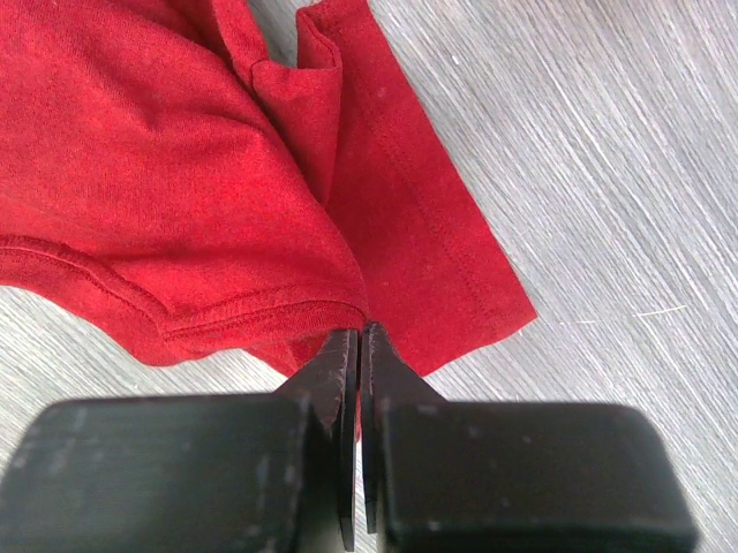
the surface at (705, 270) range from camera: 0.245 m.
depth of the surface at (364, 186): 0.218 m.
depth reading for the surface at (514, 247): 0.236 m.
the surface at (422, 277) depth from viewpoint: 0.235 m.
